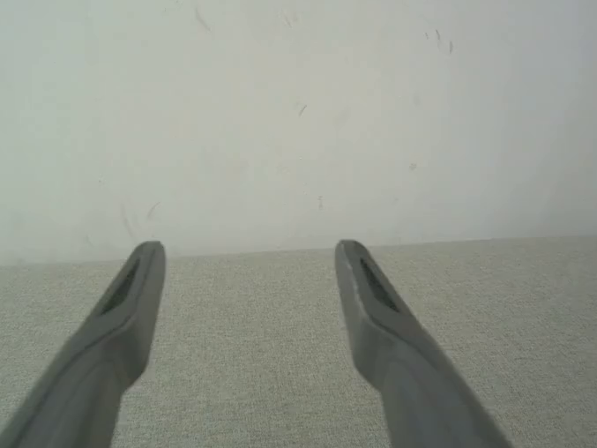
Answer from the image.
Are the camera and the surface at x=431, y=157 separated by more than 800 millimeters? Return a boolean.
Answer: false
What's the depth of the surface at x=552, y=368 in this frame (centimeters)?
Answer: 29.7 centimeters
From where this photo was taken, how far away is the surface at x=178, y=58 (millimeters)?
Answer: 473 millimeters
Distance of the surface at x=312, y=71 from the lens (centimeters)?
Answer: 50.6 centimeters
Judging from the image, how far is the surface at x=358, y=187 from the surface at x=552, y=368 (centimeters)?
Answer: 33.6 centimeters
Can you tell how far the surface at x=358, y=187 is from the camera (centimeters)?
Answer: 59.0 centimeters
